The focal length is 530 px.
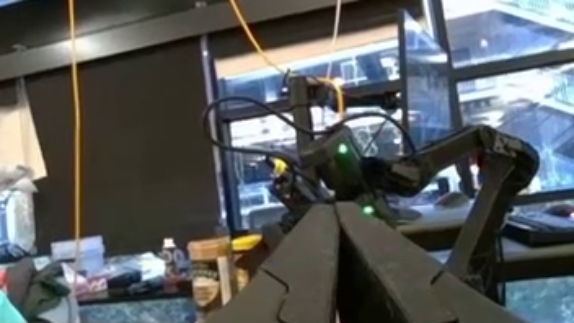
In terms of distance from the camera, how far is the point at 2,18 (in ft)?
11.416

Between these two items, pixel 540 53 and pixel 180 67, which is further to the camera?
pixel 180 67

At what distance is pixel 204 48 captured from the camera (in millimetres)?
3223

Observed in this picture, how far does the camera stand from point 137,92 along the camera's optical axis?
130.17 inches

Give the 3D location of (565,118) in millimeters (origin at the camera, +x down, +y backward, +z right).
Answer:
(-243, -2953, 1546)

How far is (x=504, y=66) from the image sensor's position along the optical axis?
3.000 m

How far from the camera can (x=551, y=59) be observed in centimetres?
295.8

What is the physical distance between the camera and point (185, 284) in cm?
227.1

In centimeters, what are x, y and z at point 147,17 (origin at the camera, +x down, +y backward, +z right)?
(-91.9, -330.0, -88.9)

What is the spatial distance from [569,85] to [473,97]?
20.38 inches

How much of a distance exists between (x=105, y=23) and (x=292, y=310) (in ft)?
11.840

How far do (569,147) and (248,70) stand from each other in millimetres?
1881

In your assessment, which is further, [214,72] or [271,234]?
[214,72]

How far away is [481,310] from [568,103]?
10.797ft

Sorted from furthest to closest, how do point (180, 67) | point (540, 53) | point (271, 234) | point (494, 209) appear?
point (180, 67) > point (540, 53) > point (494, 209) > point (271, 234)

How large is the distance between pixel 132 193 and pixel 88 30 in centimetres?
110.5

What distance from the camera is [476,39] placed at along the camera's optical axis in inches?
119.60

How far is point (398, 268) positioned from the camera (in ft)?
0.246

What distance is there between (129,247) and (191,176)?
59.3 cm

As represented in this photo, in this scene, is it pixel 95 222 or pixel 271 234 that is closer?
pixel 271 234

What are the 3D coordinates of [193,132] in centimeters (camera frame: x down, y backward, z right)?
(-17.8, -324.6, -58.1)

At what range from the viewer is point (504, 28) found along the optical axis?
3009 millimetres

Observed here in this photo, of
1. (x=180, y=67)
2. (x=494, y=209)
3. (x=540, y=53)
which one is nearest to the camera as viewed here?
(x=494, y=209)
